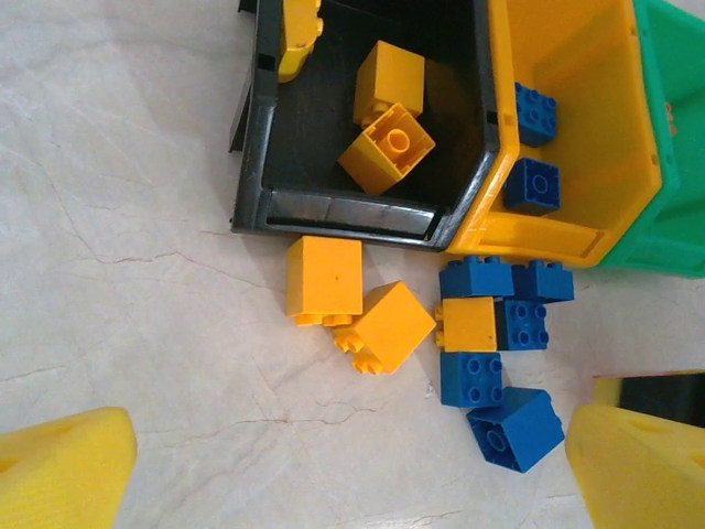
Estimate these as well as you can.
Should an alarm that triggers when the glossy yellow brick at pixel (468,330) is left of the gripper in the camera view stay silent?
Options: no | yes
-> yes
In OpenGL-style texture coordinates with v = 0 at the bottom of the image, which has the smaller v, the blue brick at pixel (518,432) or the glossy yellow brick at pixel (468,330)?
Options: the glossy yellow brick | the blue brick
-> the blue brick
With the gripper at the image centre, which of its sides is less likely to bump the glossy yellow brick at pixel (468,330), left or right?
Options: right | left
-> left
